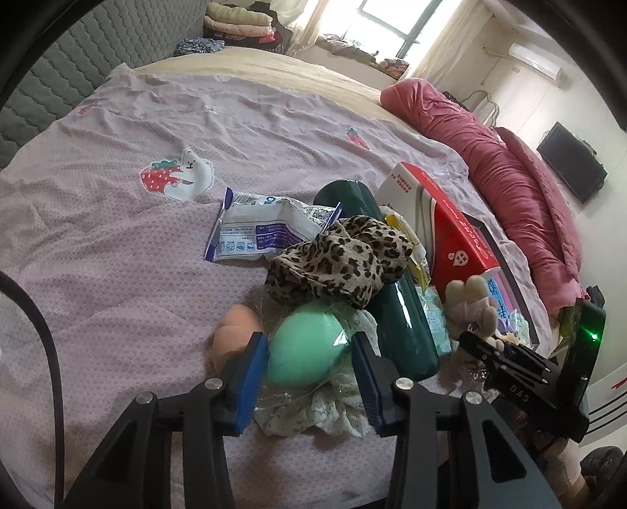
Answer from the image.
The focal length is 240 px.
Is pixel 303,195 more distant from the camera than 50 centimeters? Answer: No.
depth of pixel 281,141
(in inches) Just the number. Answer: 13.6
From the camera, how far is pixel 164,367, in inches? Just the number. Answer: 5.0
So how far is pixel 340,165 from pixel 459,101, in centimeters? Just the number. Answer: 366.1
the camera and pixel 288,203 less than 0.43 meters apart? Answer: Yes.
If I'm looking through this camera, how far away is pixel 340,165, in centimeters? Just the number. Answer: 36.5
